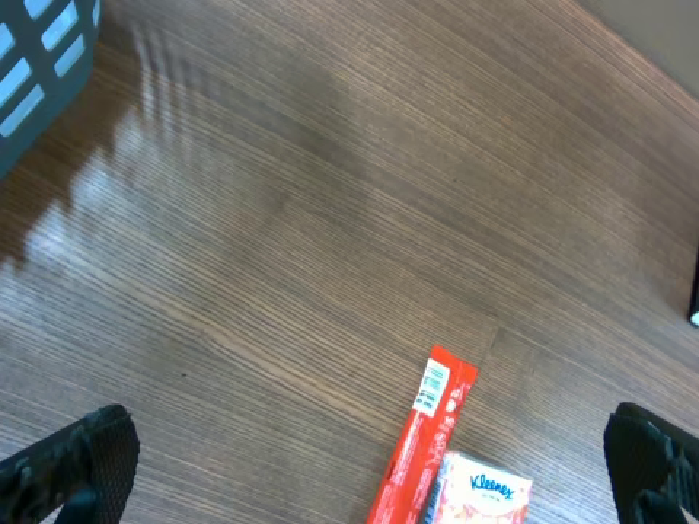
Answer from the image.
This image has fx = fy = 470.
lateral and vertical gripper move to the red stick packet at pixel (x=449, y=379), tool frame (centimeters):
4.8 right / 12.8 down
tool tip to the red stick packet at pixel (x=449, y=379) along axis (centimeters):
16.8
